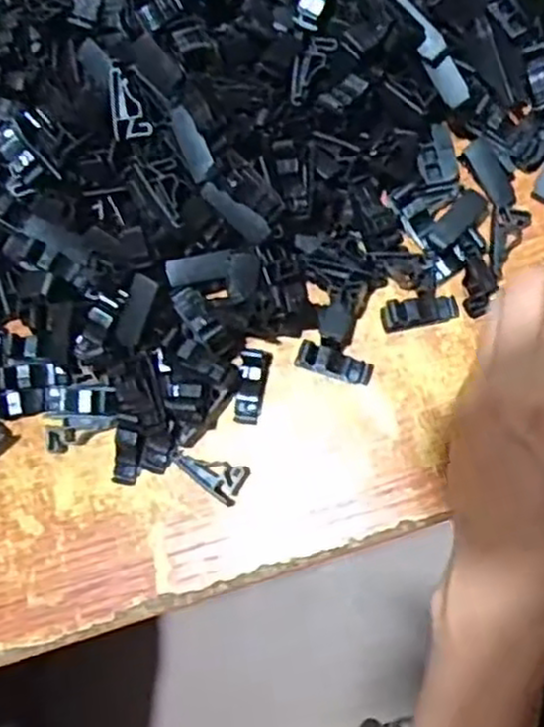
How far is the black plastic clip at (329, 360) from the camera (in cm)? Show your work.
Edge pixels: (297, 351), (371, 375)
True size: about 3.1 cm
Size in pixels = sqrt((371 - 297)^2 + (375 - 351)^2) = 78 px
Focal length: about 760 px
Depth = focal length * true size / size in pixels = 760 * 3.1 / 78 = 30.2 cm
